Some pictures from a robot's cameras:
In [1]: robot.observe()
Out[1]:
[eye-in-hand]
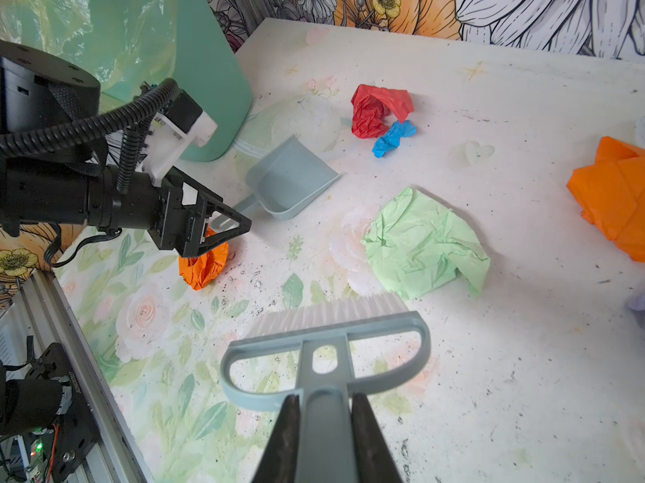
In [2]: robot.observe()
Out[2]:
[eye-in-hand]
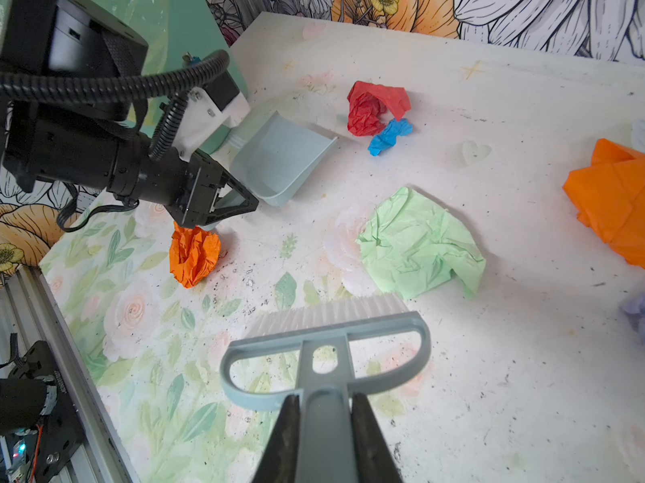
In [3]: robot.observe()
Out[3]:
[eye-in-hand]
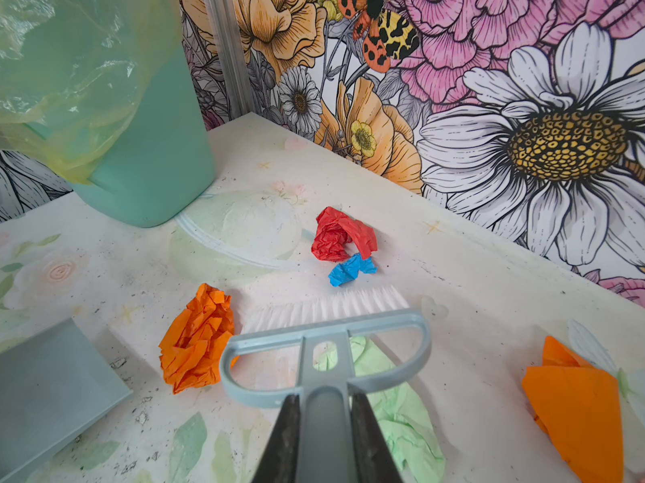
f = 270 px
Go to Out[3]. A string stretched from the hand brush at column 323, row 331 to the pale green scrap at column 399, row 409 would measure 16.8 centimetres.
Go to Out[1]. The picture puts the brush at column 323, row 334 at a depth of 12.0 centimetres.
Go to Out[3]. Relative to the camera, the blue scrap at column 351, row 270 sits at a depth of 35.9 centimetres.
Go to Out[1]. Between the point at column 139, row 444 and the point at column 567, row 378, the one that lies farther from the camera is the point at column 139, row 444.
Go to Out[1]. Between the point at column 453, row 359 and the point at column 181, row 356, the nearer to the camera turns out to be the point at column 453, row 359.
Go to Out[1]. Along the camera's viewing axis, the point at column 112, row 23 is 29.7 centimetres out.
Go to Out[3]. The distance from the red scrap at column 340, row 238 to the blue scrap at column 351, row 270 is 4.2 centimetres.
